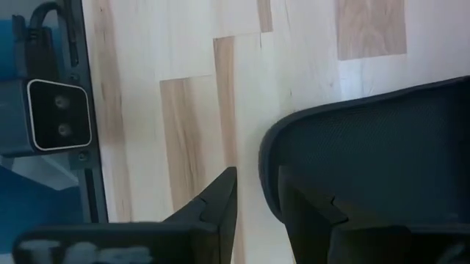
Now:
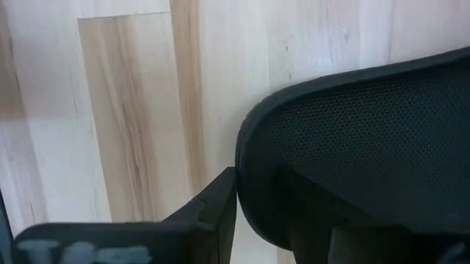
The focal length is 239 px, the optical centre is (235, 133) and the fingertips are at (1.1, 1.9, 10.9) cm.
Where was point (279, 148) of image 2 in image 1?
[291, 157]
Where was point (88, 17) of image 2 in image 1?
[166, 80]
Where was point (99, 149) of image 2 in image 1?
[168, 161]
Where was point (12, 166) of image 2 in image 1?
[114, 174]
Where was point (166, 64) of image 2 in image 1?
[212, 106]
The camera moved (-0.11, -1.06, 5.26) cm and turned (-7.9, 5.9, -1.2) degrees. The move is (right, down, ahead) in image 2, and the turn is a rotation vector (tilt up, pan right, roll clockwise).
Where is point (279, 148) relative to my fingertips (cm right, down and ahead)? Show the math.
Same point in image 1: (291, 157)
Lens distortion: small
Without the rotation = (291, 157) rotated by (7.9, -5.9, 1.2) degrees = (265, 125)
Disparity in y = 125 − 148 = -23 px
Pixels from centre = 125 − 133 = -8 px
Depth = (focal length × move down − pixels from centre × move ahead) / disparity = (239 × (-1.06) − (-8) × 5.26) / (-23) = (-253.34 − (-42.08)) / (-23) = -211.26 / (-23) = 9.2 cm
Right of the camera = (x − centre x) × depth / focal length = (279 − 235) × 9.2 / 239 = 1.7 cm
Down from the camera = (y − centre y) × depth / focal length = (148 − 133) × 9.2 / 239 = 0.6 cm
Offset = (right, down, depth) − fingertips = (1.7, 0.6, 9.2) − (1.1, 1.9, 10.9) = (0.6, -1.3, -1.7) cm
Would closing now pinch that exact spot? no
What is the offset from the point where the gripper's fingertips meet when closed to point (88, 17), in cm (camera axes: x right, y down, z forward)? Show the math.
Same point in image 1: (166, 80)
Lens distortion: small
Without the rotation = (166, 80) rotated by (7.9, -5.9, 1.2) degrees = (136, 40)
Disparity in x = 136 − 88 = 48 px
Pixels from centre = 136 − 235 = -99 px
Depth = (focal length × move right − pixels from centre × move ahead) / disparity = (239 × (-0.11) − (-99) × 5.26) / 48 = (-26.29 − (-520.74)) / 48 = 494.45 / 48 = 10.3 cm
Right of the camera = (x − centre x) × depth / focal length = (88 − 235) × 10.3 / 239 = -6.3 cm
Down from the camera = (y − centre y) × depth / focal length = (17 − 133) × 10.3 / 239 = -5.0 cm
Offset = (right, down, depth) − fingertips = (-6.3, -5.0, 10.3) − (1.1, 1.9, 10.9) = (-7.4, -6.9, -0.6) cm
Would closing now pinch that exact spot? no
